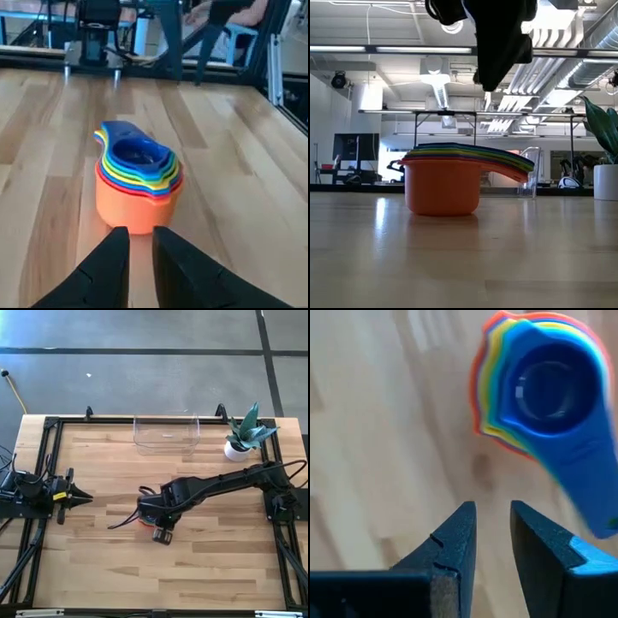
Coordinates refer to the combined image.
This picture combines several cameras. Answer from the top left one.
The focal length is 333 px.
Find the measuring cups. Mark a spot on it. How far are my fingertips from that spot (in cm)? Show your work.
Where the fingertips would meet: pixel (144, 242), depth: about 11.0 cm
Measuring cups: pixel (138, 187), depth: about 28.5 cm
Ahead = object depth - fingertip depth = 28.5 - 11.0 = 17.5 cm
Right of the fingertips: about 1.1 cm
Down from the fingertips: about -1.7 cm
Total distance = sqrt(ahead^2 + right^2 + down^2) = sqrt(17.5^2 + 1.1^2 + (-1.7)^2) = 17.6 cm
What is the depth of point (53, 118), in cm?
52.9
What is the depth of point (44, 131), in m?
0.490
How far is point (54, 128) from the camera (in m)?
0.499
